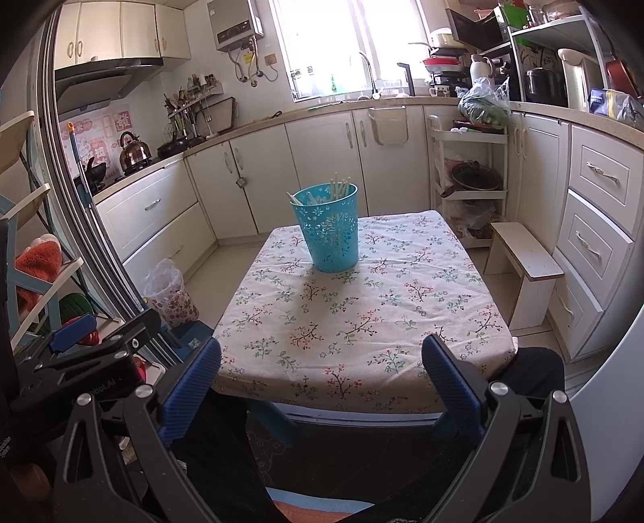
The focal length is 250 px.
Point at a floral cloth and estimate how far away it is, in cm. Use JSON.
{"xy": [307, 336], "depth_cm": 38.6}
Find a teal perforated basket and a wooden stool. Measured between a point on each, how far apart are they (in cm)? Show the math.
Teal perforated basket: at (327, 224), depth ≈ 44.7 cm
Wooden stool: at (515, 248), depth ≈ 69.8 cm
Gap in the image plane ≈ 69.7 cm
Depth gap = 69.8 − 44.7 = 25.1 cm
Straight-line distance = √(gap in the image plane² + depth gap²) = √(69.7² + 25.1²) = 74.1 cm
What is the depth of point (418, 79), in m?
1.23
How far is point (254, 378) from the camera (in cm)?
33.4
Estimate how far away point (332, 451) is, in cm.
56.1
